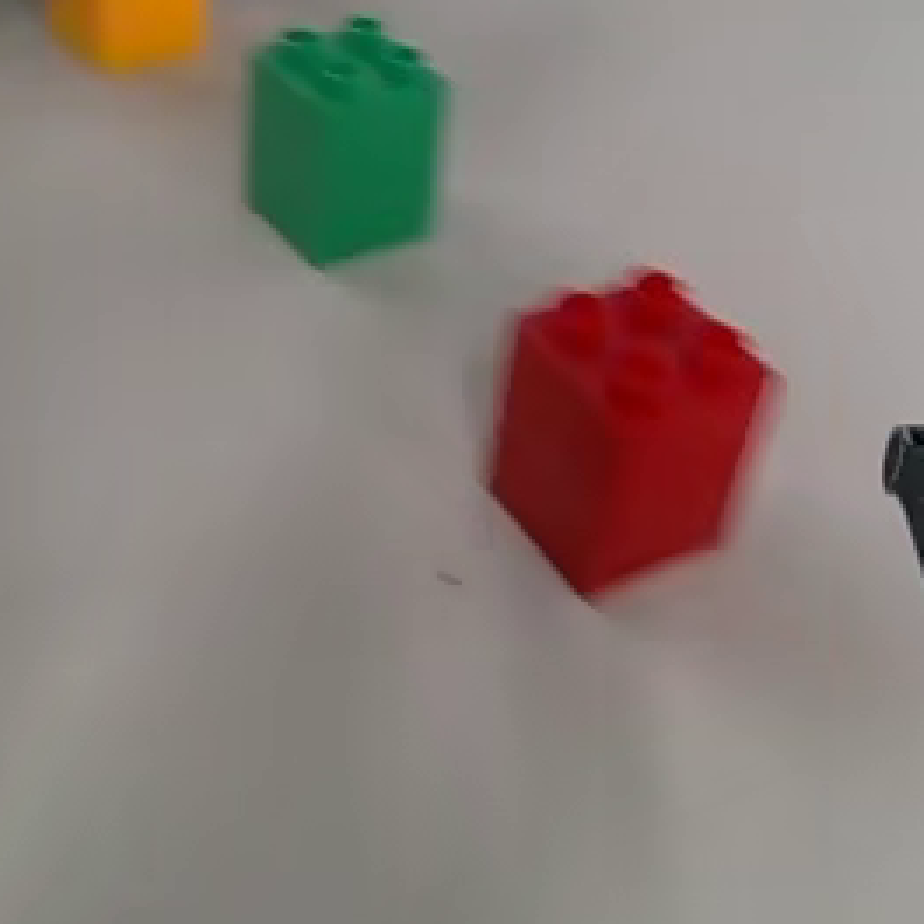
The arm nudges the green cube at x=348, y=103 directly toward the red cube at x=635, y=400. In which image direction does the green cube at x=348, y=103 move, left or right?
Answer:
right
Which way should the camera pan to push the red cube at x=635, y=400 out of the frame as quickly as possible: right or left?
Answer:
left
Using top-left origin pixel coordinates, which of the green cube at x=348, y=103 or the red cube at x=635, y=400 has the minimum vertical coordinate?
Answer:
the green cube
